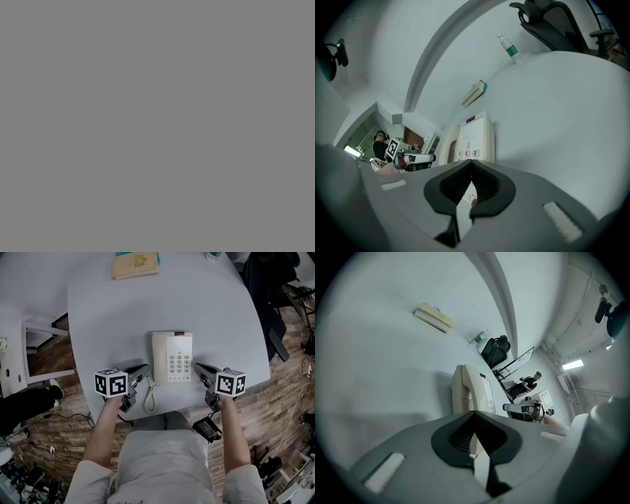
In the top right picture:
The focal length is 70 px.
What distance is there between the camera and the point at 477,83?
54.7 cm

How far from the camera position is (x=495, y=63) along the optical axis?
0.670 metres

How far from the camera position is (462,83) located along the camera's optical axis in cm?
86.9

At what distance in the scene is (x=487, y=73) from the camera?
2.468ft

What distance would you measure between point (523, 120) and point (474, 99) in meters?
0.447

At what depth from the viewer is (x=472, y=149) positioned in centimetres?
15.9

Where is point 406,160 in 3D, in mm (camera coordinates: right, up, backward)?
(-200, -109, -168)

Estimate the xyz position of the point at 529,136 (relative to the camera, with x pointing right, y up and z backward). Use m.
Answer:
(0.120, -0.024, -0.135)

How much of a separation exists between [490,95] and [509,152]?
33.6cm

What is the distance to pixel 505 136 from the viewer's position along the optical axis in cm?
18.1

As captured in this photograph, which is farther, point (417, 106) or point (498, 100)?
point (417, 106)

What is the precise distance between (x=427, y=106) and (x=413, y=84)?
0.444m

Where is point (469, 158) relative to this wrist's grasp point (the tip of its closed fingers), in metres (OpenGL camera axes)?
(0.000, -0.020, -0.048)

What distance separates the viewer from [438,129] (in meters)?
1.537

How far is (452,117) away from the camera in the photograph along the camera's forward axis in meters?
0.831

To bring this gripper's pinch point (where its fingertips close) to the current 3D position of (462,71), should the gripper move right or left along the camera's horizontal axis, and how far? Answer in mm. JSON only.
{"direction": "left", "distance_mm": 118}

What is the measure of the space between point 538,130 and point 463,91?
96.9 cm

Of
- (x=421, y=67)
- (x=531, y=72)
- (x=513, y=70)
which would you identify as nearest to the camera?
(x=531, y=72)

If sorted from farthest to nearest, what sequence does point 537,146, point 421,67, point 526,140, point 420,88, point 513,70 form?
point 420,88 > point 421,67 > point 513,70 > point 526,140 > point 537,146

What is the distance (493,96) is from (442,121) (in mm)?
1219

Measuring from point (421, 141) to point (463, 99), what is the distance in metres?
2.151

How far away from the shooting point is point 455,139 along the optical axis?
8.63 inches

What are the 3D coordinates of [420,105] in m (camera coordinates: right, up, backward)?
(-0.960, 0.362, -1.182)

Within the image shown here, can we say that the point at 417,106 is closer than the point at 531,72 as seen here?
No

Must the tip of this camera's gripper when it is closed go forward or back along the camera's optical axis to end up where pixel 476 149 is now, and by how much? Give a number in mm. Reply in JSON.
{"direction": "forward", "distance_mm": 43}

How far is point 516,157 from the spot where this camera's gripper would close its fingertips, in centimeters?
10.0

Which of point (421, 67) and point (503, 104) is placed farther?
point (421, 67)
